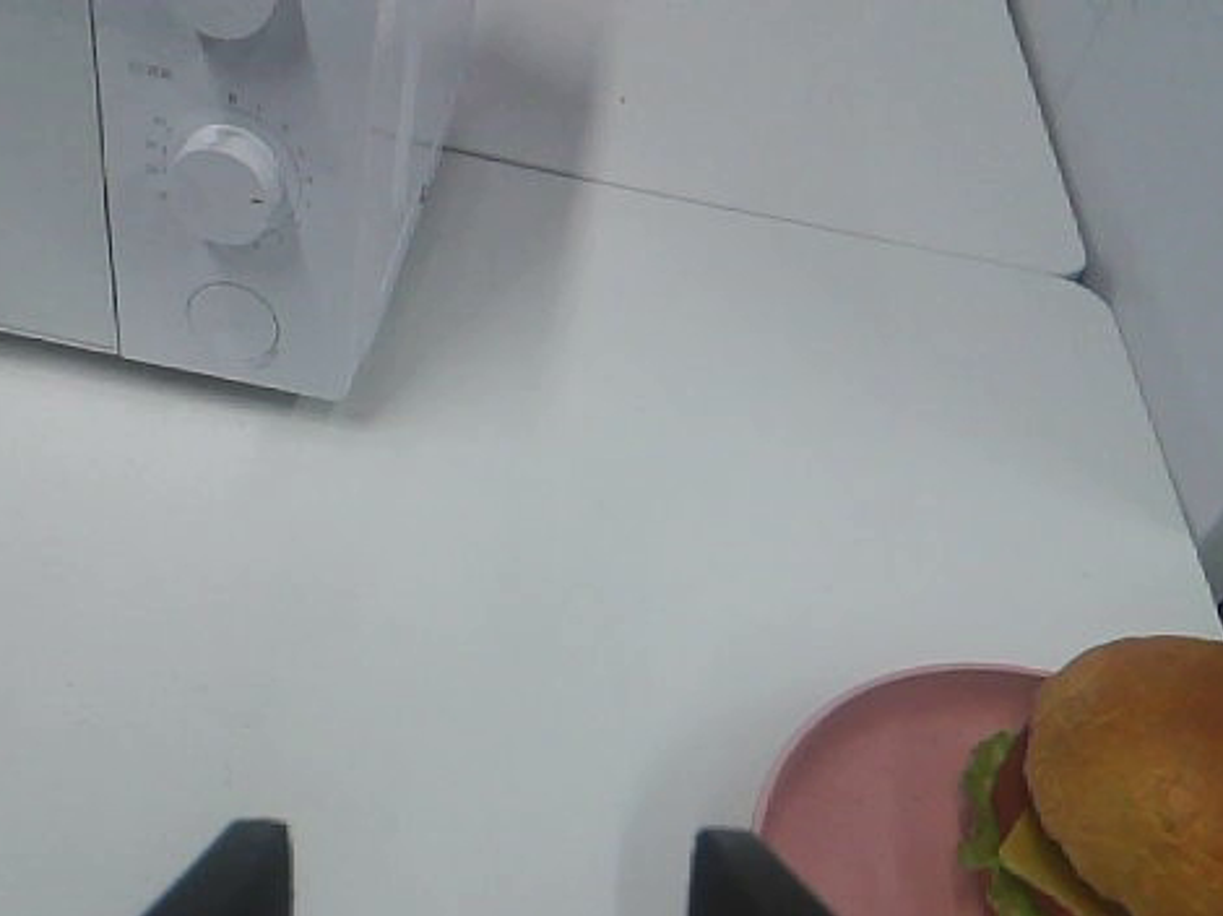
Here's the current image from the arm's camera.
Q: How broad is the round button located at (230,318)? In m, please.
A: About 0.03 metres.
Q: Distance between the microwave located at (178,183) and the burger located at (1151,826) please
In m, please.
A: About 0.36 metres.
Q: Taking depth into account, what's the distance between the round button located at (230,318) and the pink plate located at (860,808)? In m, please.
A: About 0.29 metres.
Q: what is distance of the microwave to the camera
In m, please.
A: About 0.44 metres.
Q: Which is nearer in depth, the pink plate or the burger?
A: The burger.
